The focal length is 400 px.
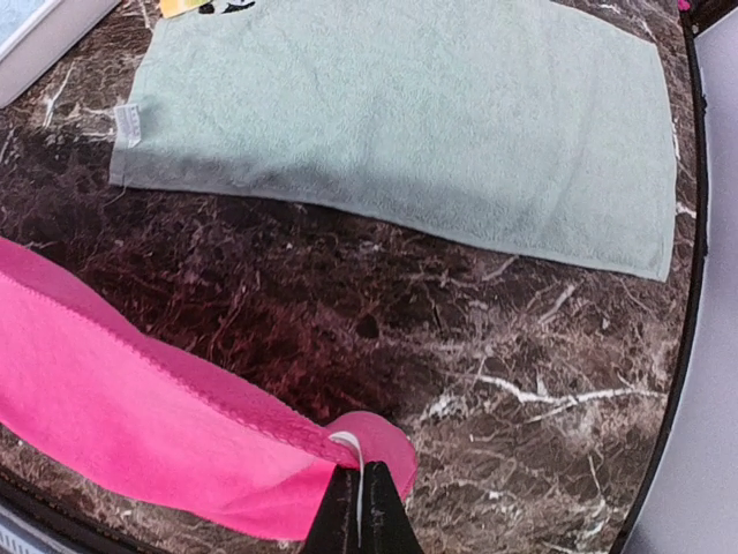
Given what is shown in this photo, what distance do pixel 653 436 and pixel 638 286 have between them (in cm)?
14.3

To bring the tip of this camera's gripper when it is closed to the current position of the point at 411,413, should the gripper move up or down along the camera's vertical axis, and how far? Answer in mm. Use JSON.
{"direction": "down", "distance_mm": 46}

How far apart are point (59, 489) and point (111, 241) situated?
244 mm

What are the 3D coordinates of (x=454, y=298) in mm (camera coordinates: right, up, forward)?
(69, -15, 275)

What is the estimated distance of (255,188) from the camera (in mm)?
271

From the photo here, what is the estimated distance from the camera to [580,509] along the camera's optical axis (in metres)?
0.271

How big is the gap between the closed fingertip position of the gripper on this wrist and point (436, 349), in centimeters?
18.8

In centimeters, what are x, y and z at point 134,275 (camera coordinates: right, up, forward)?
(-17.1, 0.2, 27.0)

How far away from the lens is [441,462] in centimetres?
27.0

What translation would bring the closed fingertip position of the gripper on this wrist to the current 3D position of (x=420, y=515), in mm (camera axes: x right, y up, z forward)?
(48, -134, 175)

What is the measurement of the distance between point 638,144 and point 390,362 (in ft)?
0.947

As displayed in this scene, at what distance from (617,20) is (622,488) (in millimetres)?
462

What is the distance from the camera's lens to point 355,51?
0.273 m

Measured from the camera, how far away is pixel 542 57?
275 millimetres

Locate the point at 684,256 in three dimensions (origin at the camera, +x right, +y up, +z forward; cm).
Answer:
(30.4, 1.9, 28.1)

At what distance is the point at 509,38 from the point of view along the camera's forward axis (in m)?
0.277

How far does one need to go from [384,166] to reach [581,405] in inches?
9.60

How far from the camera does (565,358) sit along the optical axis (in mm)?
275

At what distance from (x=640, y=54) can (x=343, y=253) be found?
1.177 feet

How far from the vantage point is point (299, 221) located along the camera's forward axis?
0.274m

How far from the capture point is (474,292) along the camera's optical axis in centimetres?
27.5

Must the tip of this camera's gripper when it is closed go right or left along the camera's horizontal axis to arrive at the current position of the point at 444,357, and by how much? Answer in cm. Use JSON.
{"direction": "right", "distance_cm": 6.1}
